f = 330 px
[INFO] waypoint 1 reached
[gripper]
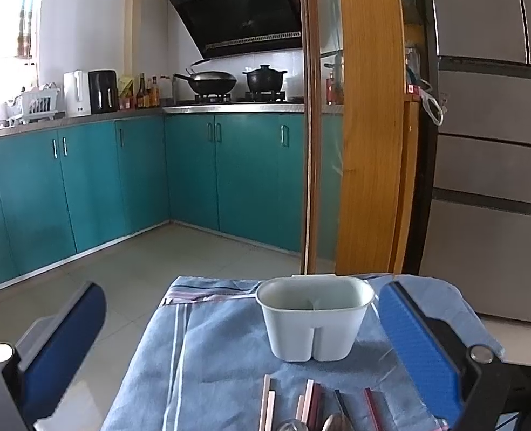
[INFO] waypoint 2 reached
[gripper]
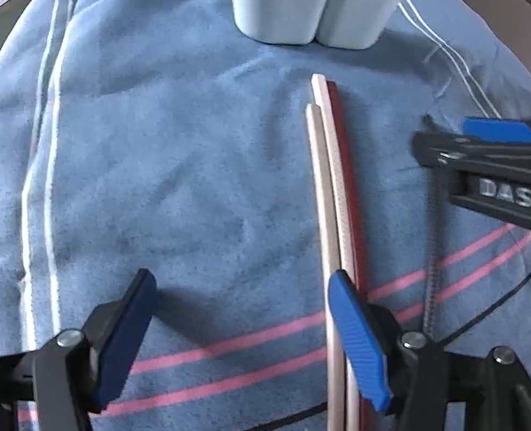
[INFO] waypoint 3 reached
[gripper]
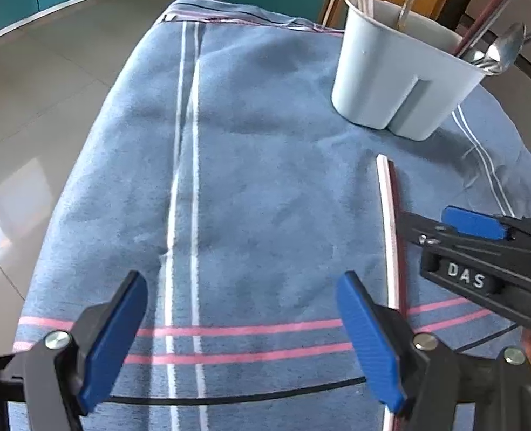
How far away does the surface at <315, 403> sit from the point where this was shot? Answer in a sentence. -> The surface at <315, 403> sits about 5.8 inches away.
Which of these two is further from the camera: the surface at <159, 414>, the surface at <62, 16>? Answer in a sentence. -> I'd go with the surface at <62, 16>.
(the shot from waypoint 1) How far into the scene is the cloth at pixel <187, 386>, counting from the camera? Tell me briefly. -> Close to 14.6 inches.
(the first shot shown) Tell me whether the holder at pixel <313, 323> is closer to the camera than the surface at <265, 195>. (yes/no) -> yes
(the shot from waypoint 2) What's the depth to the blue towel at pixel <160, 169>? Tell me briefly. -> About 5.8 inches from the camera.
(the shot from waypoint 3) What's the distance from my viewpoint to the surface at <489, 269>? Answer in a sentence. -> It's roughly 4.4 inches from the lens.
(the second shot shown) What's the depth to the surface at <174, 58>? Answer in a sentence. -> It's about 7.2 inches away.
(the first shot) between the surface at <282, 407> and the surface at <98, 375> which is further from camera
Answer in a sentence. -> The surface at <98, 375> lies farther out.
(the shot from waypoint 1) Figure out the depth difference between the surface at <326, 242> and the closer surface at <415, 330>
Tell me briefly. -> Just about 43.4 inches.
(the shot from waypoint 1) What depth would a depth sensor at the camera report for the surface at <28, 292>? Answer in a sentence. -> The surface at <28, 292> sits about 50.8 inches away.
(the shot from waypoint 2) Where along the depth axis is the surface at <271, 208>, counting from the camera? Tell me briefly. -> 5.8 inches or so.
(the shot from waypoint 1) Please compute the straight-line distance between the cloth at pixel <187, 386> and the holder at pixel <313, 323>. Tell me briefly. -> 6.9 inches
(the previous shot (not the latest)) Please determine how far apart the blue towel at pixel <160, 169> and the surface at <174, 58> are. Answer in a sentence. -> I get 3.3 inches.
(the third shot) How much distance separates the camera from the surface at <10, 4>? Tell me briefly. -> About 35.2 inches from the camera.
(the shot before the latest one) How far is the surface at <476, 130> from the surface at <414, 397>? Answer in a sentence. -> My estimate is 7.1 inches.
